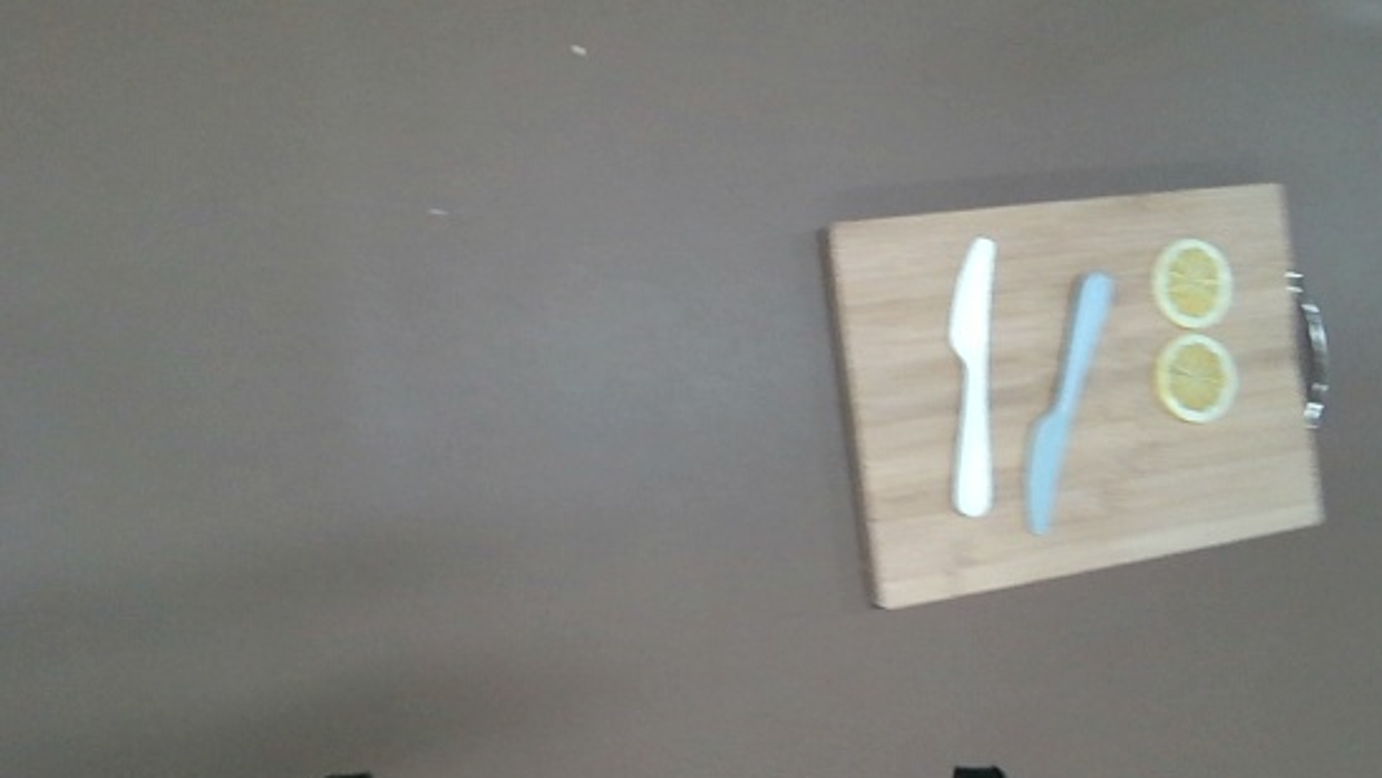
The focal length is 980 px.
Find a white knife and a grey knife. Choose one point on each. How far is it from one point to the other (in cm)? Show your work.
White knife: at (970, 409), depth ≈ 61.2 cm
Grey knife: at (1048, 454), depth ≈ 62.5 cm
Offset in the image plane ≈ 6.1 cm
Depth offset = 62.5 - 61.2 = 1.3 cm
Straight-line distance = sqrt(offset in the image plane^2 + depth offset^2) = sqrt(6.1^2 + 1.3^2) = 6.2 cm
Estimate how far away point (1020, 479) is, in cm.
62.2
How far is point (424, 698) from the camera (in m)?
0.549
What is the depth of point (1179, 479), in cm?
64.8
